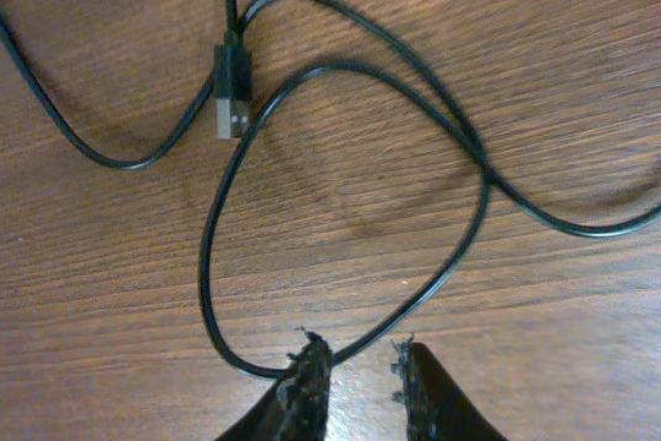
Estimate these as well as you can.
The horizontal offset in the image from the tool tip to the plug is 4.7 centimeters left.
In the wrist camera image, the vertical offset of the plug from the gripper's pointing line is 6.4 centimeters up.
